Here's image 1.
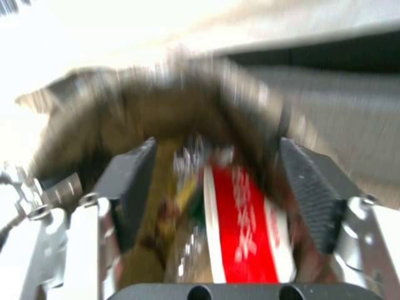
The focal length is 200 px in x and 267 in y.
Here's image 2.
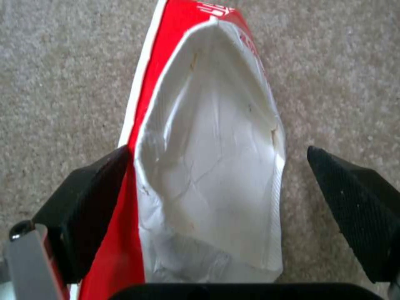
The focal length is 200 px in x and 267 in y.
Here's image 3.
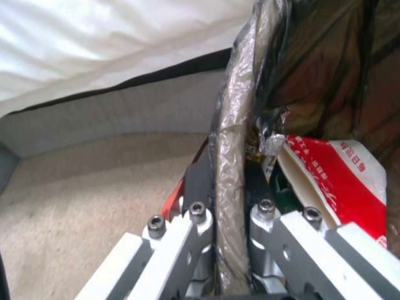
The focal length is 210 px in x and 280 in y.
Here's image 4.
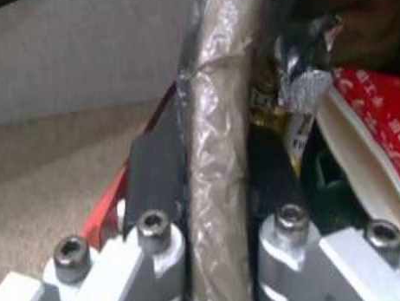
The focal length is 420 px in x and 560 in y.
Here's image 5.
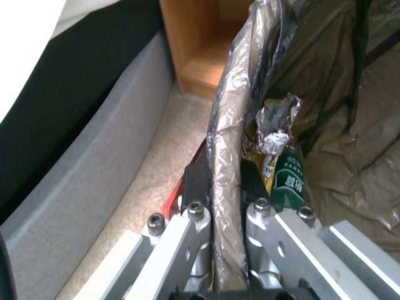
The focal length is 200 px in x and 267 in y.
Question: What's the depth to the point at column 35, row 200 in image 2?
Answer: 4.6 inches.

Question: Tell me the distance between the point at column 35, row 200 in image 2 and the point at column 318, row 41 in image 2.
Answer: 8.1 inches.

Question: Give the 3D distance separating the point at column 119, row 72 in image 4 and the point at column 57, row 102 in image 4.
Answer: 3.4 inches.

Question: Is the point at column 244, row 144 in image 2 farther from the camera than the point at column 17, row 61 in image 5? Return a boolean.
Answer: False

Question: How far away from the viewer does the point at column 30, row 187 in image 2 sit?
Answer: 4.6 inches.

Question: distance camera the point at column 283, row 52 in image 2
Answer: 5.8 inches.

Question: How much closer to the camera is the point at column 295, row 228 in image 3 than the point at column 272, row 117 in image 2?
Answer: 1.9 inches.

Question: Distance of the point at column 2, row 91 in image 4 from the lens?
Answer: 18.6 inches.

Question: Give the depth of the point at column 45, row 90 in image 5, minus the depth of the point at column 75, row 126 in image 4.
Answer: -7.7 inches.

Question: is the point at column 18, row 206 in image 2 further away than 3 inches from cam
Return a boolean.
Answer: True

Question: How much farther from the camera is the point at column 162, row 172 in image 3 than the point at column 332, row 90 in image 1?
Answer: 8.2 inches.

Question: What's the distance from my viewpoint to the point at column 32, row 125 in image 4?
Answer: 20.6 inches.

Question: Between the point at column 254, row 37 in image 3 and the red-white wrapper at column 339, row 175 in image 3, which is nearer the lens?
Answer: The point at column 254, row 37 in image 3.

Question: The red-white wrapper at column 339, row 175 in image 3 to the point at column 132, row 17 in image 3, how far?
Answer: 11.4 inches.

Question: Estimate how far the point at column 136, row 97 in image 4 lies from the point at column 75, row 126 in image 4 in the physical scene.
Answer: 3.2 inches.

